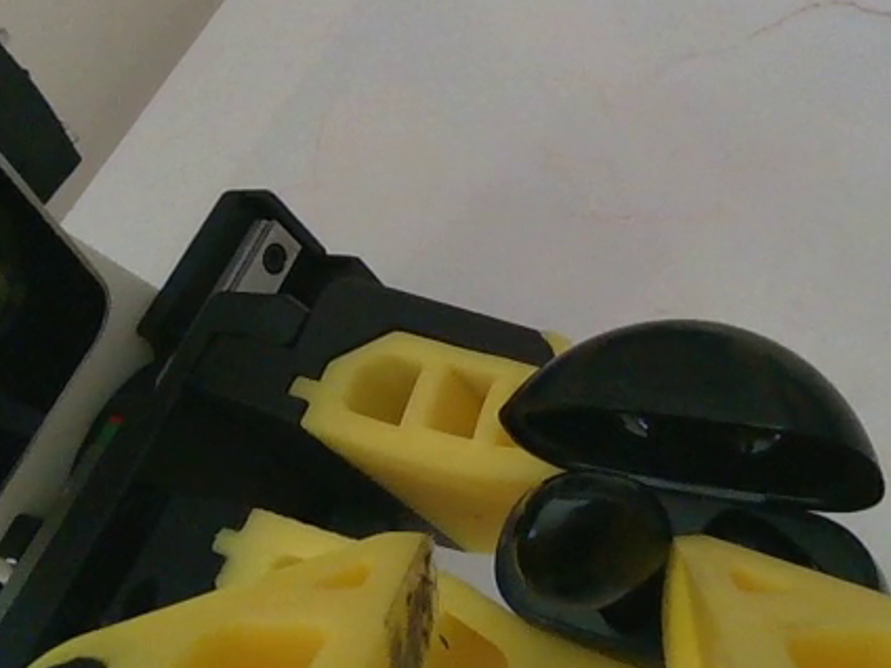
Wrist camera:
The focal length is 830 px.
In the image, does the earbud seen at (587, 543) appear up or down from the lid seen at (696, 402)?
down
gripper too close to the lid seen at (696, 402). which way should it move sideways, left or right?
left
